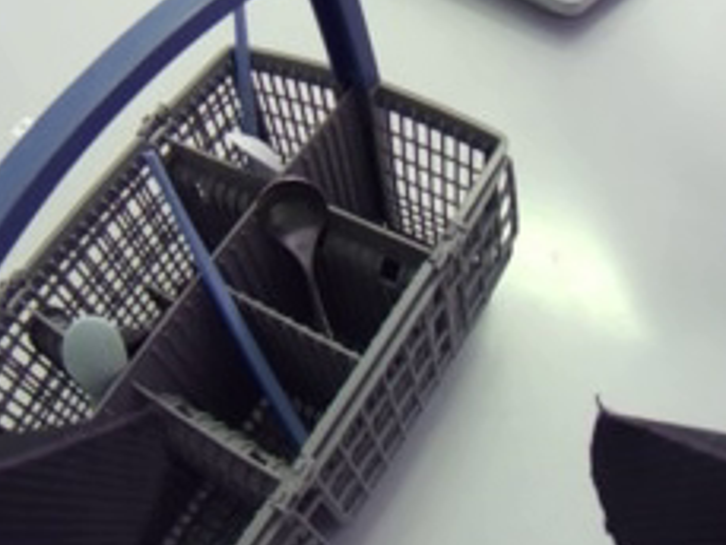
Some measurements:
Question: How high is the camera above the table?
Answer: 13.3 in

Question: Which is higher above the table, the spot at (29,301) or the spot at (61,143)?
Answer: The spot at (61,143)

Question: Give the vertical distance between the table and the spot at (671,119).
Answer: 0.0 in

